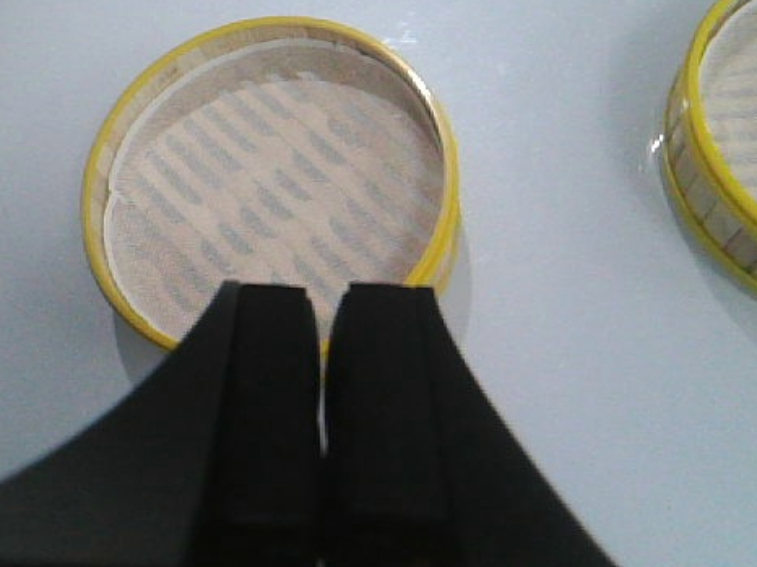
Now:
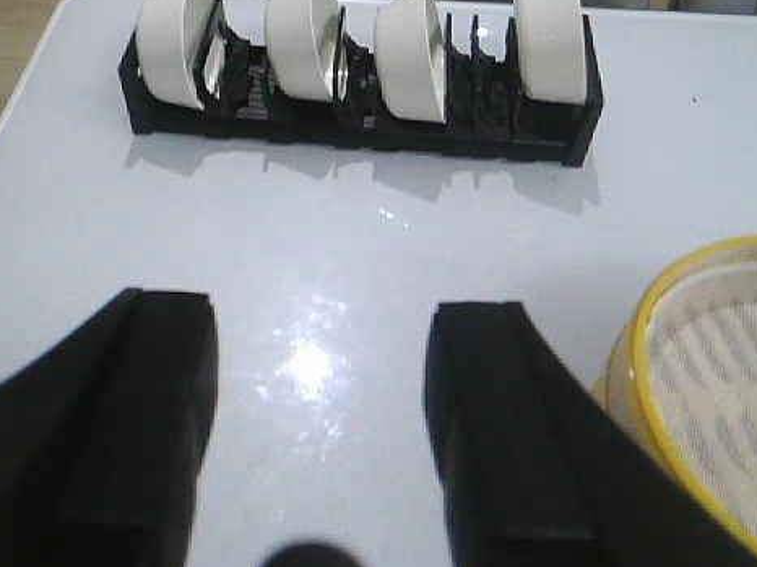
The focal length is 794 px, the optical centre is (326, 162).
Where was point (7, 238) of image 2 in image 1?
[45, 4]
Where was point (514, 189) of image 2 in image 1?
out of view
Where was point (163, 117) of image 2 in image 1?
out of view
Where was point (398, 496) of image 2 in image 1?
[473, 201]
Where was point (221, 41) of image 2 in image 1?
out of view
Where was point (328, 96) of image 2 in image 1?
out of view
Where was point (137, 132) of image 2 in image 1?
out of view
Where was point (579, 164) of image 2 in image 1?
out of view
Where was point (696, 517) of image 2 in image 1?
on the gripper
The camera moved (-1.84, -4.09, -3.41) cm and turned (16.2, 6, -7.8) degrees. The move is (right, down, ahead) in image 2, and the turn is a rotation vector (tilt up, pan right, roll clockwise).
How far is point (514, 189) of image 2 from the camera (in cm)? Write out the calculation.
Same point in image 1: out of view, so can't triangulate
Depth ≈ 67.8 cm
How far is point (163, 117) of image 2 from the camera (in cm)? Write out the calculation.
Same point in image 1: out of view, so can't triangulate
Depth ≈ 70.7 cm
